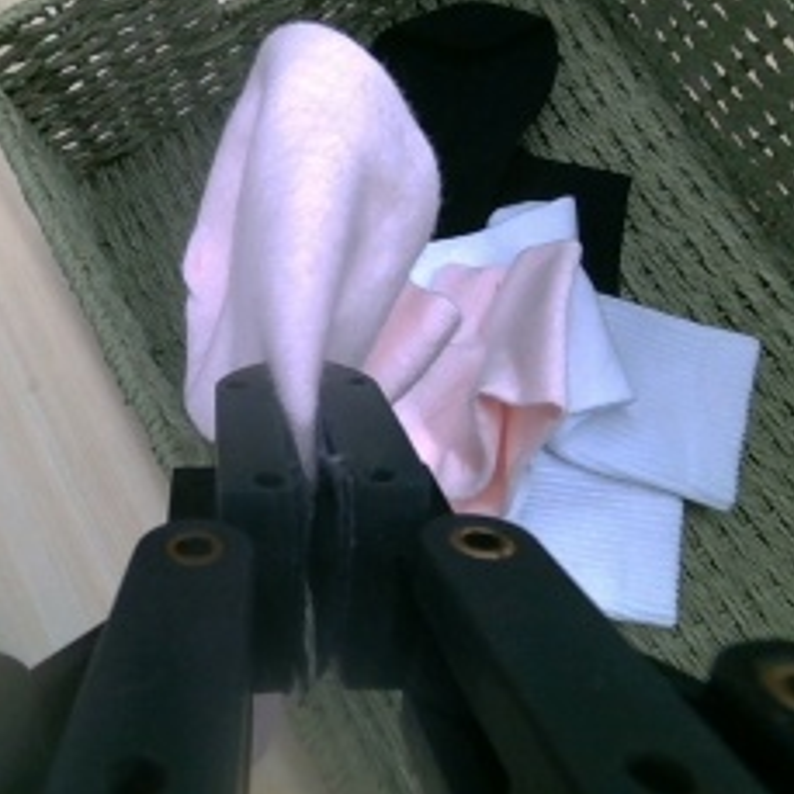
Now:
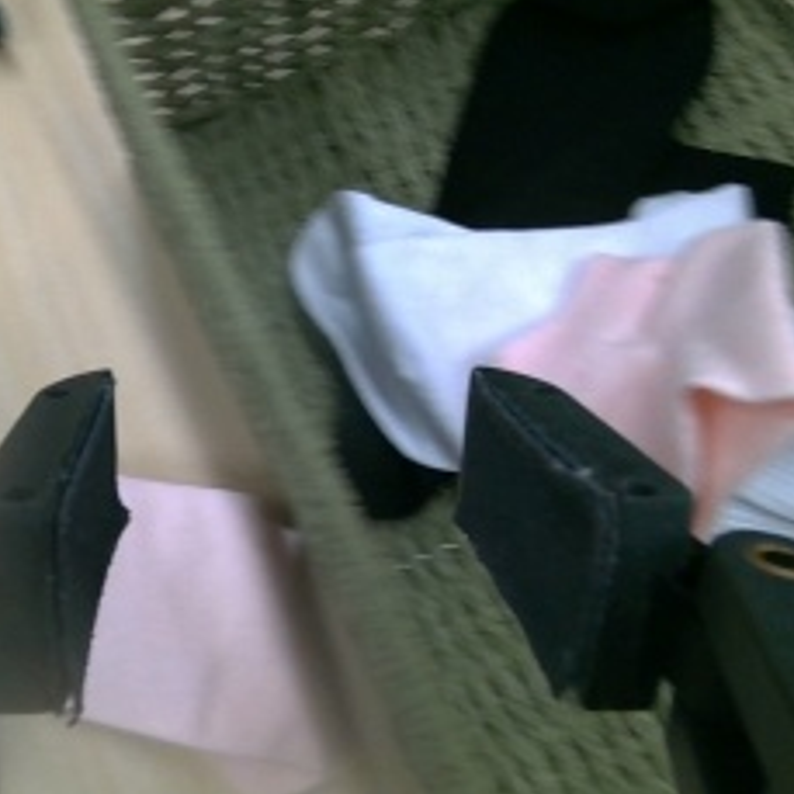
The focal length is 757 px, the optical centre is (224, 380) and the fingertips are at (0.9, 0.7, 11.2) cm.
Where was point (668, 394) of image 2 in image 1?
[475, 394]
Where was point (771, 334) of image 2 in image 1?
[545, 347]
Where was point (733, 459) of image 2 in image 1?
[518, 446]
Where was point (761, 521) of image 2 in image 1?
[587, 480]
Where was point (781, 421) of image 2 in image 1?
[545, 419]
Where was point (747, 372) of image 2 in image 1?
[522, 381]
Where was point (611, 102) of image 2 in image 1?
[468, 125]
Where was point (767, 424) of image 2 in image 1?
[537, 421]
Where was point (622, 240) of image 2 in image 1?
[472, 250]
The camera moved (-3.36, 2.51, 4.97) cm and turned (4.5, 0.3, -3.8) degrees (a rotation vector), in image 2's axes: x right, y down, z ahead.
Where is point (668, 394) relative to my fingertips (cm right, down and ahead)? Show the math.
Match in image 1: (475, 394)
Lens distortion: small
With the camera's turn undone = (475, 394) rotated by (-4.5, -0.3, 3.8) degrees = (468, 470)
Disparity in x = 468 - 668 = -200 px
Pixels from centre = 468 - 224 = 244 px
Depth = (focal length · move right - pixels from centre · move ahead) / disparity = (757 · (-3.36) - 244 · 4.97) / (-200) = (-2543.52 - 1212.68) / (-200) = -3756.2 / (-200) = 18.8 cm
Right of the camera = (x - centre x) · depth / focal length = (668 - 224) · 18.8 / 757 = 11.0 cm
Down from the camera = (y - centre y) · depth / focal length = (394 - 380) · 18.8 / 757 = 0.3 cm
Offset = (right, down, depth) - fingertips = (11.0, 0.3, 18.8) - (0.9, 0.7, 11.2) = (10.1, -0.4, 7.6) cm
Between the fingers? no
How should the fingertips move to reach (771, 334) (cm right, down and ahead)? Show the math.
Match in image 1: (545, 347)
Lens distortion: small
With the camera's turn undone = (545, 347) rotated by (-4.5, -0.3, 3.8) degrees = (540, 428)
Disparity in x = 540 - 771 = -231 px
Pixels from centre = 540 - 224 = 316 px
Depth = (focal length · move right - pixels from centre · move ahead) / disparity = (757 · (-3.36) - 316 · 4.97) / (-231) = (-2543.52 - 1570.52) / (-231) = -4114.04 / (-231) = 17.8 cm
Right of the camera = (x - centre x) · depth / focal length = (771 - 224) · 17.8 / 757 = 12.9 cm
Down from the camera = (y - centre y) · depth / focal length = (334 - 380) · 17.8 / 757 = -1.1 cm
Offset = (right, down, depth) - fingertips = (12.9, -1.1, 17.8) - (0.9, 0.7, 11.2) = (12.0, -1.8, 6.6) cm
Between the fingers? no
